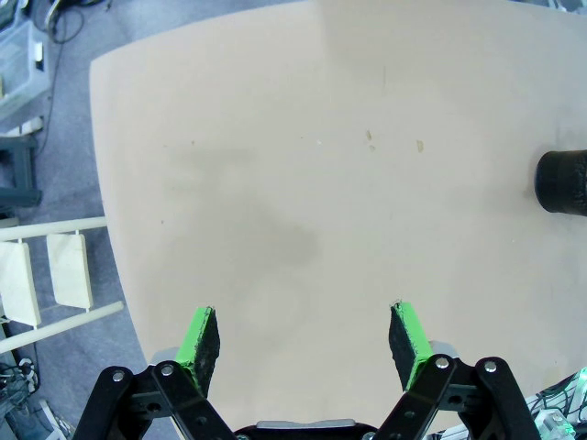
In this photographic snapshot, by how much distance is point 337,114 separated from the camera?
1.106 feet

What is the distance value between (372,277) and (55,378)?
1843mm

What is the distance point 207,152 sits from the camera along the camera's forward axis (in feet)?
1.135

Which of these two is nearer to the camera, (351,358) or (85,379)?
(351,358)

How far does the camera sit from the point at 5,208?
1.195 meters

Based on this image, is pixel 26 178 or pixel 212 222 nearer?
pixel 212 222

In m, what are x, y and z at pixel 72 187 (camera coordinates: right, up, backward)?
(-0.938, 0.159, -1.197)

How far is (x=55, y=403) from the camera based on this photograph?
1.358m

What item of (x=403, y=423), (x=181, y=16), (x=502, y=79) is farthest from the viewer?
(x=181, y=16)

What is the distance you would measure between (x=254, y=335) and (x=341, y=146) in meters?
0.234

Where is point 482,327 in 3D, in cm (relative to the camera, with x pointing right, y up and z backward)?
(24.4, -13.2, -36.6)

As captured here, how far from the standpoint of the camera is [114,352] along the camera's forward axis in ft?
4.184

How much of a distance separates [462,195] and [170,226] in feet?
1.095

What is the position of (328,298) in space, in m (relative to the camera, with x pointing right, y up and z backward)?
(0.040, -0.082, -0.364)

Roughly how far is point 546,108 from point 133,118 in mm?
517

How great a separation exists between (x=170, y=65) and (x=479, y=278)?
443mm

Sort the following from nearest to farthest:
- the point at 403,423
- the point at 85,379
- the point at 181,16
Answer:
the point at 403,423, the point at 181,16, the point at 85,379

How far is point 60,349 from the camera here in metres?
1.297

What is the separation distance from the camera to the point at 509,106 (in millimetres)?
329

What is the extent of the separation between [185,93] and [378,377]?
0.408m

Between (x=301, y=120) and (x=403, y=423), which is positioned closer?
(x=403, y=423)

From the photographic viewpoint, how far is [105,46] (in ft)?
3.697

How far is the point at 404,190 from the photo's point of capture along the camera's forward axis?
1.135ft
